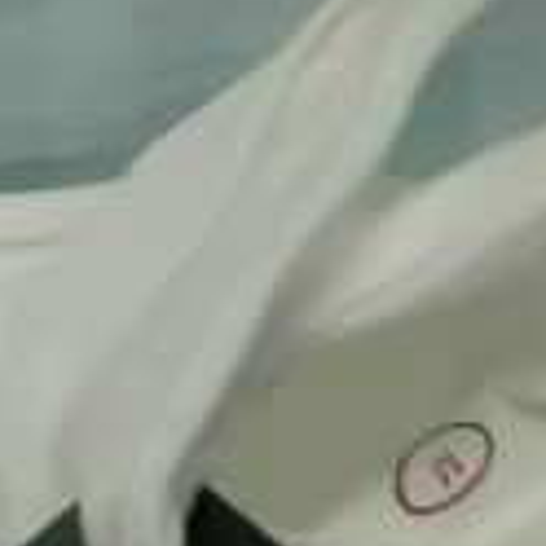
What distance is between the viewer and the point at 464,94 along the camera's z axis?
0.306 metres

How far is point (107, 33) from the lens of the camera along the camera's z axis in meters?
0.360

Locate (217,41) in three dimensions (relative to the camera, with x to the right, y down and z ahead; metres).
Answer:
(-0.019, -0.077, 0.341)

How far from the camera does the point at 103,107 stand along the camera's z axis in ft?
1.185

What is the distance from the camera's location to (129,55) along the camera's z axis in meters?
0.356

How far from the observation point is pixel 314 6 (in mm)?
326

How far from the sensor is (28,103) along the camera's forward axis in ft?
1.234

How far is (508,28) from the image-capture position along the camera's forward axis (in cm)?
30.1

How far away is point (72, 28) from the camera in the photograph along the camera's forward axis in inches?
14.41

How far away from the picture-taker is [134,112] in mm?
355
